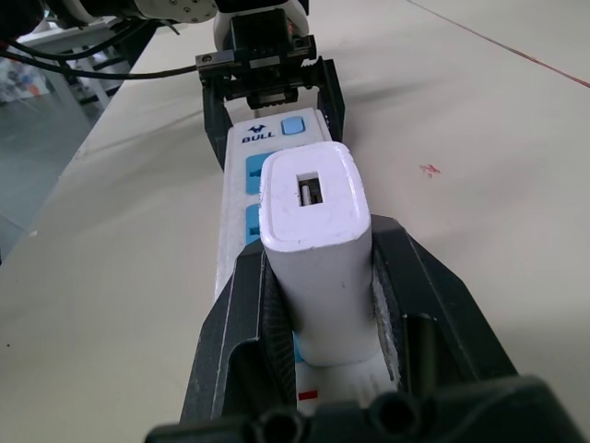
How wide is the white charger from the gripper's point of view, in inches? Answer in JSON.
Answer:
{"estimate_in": 0.8}
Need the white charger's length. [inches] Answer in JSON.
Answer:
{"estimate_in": 2.3}
